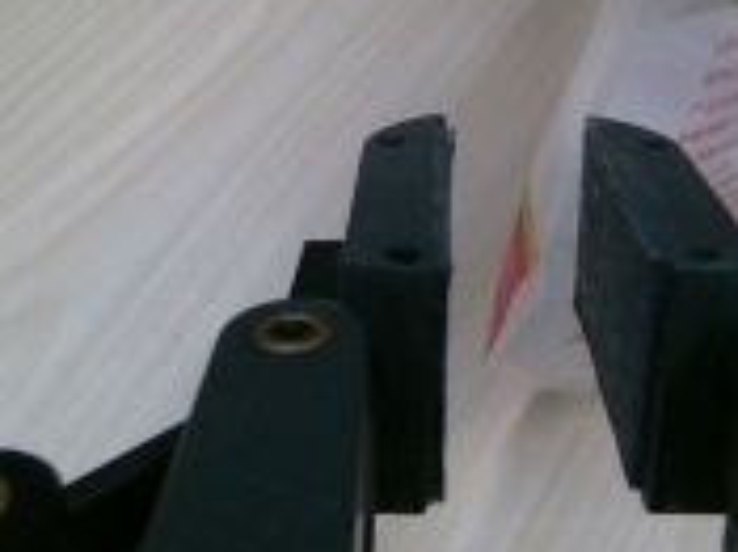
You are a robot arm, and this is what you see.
**Question:** Work out how far the spot at (432, 398) is from the camera's viewpoint. (in millimetres) Answer in a sentence.
**Answer:** From the look of it, the spot at (432, 398) is 86 mm from the camera.

**Question:** Work out how far the spot at (107, 208) is from the camera's viewpoint. (in millimetres) Answer in a sentence.
**Answer:** From the look of it, the spot at (107, 208) is 263 mm from the camera.

**Question:** Work out how far the spot at (423, 18) is from the camera's viewpoint. (in millimetres) Answer in a sentence.
**Answer:** From the look of it, the spot at (423, 18) is 306 mm from the camera.

**Question:** Work out how far the spot at (14, 170) is from the camera's viewpoint. (in millimetres) Answer in a sentence.
**Answer:** From the look of it, the spot at (14, 170) is 269 mm from the camera.

**Question:** Work out how far the spot at (331, 115) is from the camera's viewpoint. (in millimetres) Answer in a sentence.
**Answer:** From the look of it, the spot at (331, 115) is 283 mm from the camera.

**Question:** Work out how far the spot at (56, 56) is from the camera's viewpoint. (in millimetres) Answer in a sentence.
**Answer:** From the look of it, the spot at (56, 56) is 292 mm from the camera.

**Question:** Give me the depth of the spot at (175, 128). (in millimetres) Answer in a sentence.
**Answer:** In this image, the depth of the spot at (175, 128) is roughly 279 mm.

**Question:** Could you tell me how far apart the spot at (331, 115) and the spot at (175, 128) really are (millimetres)? Answer in a sentence.
**Answer:** The straight-line distance between the spot at (331, 115) and the spot at (175, 128) is 47 mm.

